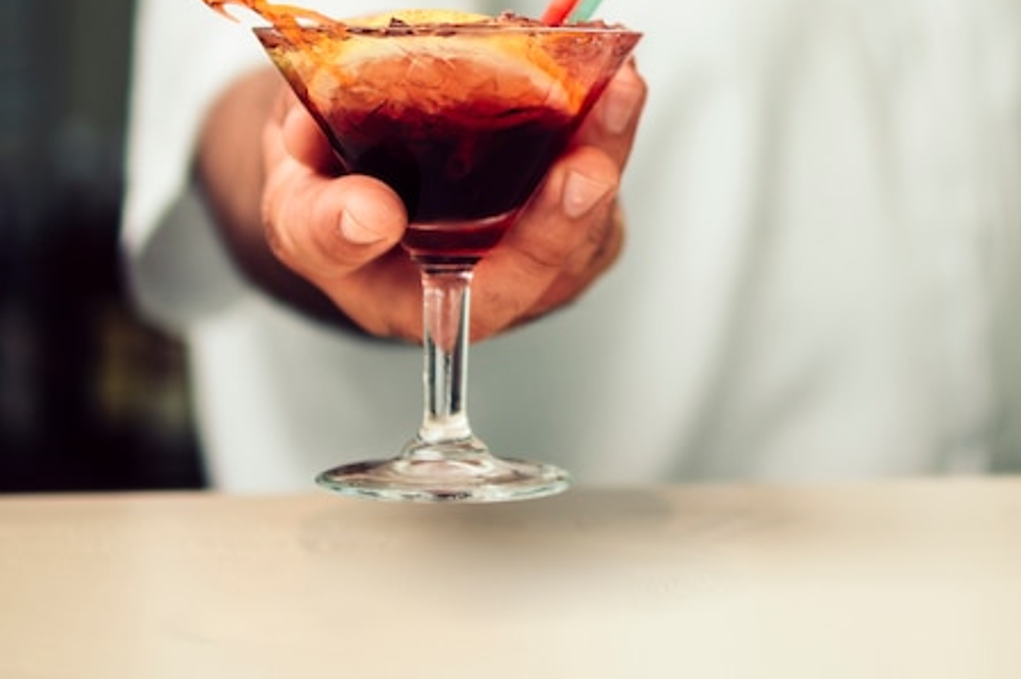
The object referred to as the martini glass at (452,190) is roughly 13.2 centimeters long.
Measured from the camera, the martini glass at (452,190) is 83.8 centimeters away.
